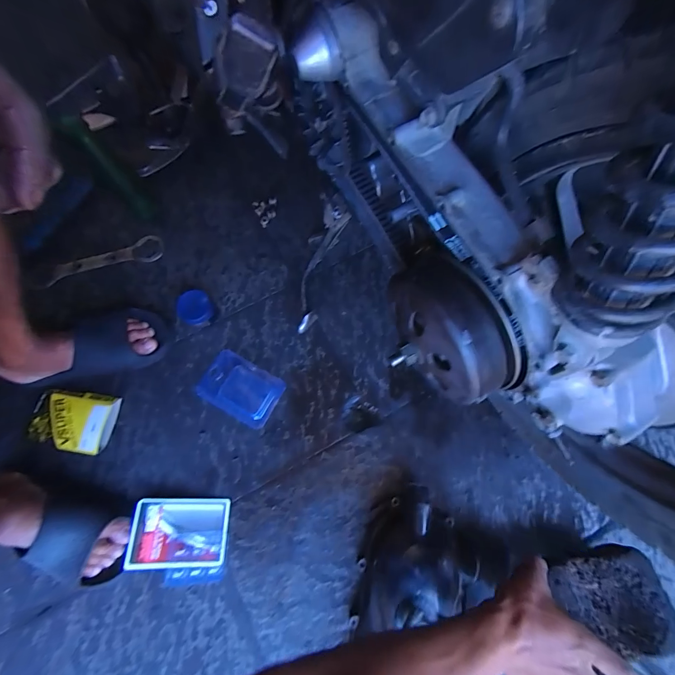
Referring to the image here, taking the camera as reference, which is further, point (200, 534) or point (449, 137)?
point (200, 534)

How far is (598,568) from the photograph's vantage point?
42.4 cm

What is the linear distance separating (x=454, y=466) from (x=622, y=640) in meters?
0.256

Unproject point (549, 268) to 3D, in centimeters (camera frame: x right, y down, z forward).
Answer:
(13.4, -4.4, 21.0)

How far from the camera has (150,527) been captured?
1.617 feet

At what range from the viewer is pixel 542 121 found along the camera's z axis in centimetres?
23.0

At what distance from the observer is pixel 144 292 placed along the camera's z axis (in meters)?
0.629

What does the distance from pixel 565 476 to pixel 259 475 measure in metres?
0.434

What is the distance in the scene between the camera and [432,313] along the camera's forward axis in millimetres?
251

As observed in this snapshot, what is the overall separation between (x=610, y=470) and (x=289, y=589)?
0.451m

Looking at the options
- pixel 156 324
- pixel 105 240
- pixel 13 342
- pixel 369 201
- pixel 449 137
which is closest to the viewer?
pixel 449 137

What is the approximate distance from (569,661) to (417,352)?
0.337 meters

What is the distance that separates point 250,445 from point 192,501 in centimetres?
11.6

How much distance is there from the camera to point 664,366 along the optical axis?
255mm

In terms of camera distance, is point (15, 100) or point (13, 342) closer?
point (15, 100)

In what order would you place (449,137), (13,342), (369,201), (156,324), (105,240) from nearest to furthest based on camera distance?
(449,137) < (369,201) < (13,342) < (156,324) < (105,240)

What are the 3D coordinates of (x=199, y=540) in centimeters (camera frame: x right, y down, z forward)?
(-20.5, 30.1, 49.3)

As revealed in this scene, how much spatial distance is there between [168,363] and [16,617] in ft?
1.329

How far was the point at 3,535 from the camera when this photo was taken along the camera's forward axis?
0.437m

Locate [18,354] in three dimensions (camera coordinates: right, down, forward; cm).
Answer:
(-47.7, 2.6, 49.6)

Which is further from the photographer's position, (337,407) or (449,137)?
(337,407)

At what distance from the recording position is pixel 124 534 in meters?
0.489

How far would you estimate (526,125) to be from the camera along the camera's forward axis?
240 millimetres
